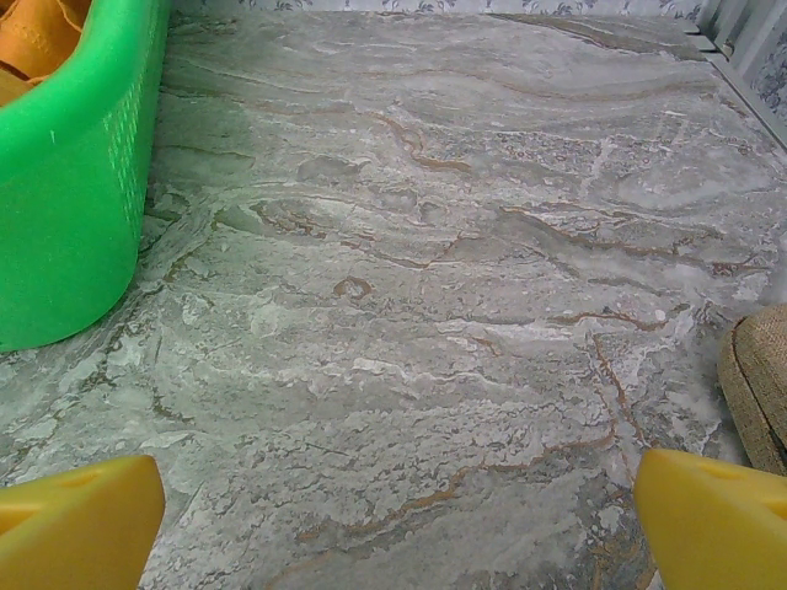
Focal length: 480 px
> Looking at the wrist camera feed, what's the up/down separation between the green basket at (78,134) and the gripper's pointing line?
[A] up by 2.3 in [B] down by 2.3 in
[A] up by 2.3 in
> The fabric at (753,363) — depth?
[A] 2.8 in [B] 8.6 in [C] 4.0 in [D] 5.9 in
[D] 5.9 in
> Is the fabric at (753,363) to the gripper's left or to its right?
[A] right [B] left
[A] right
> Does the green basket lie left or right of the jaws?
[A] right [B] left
[B] left
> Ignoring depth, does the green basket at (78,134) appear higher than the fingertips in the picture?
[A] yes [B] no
[A] yes
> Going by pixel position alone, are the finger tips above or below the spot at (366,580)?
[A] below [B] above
[B] above
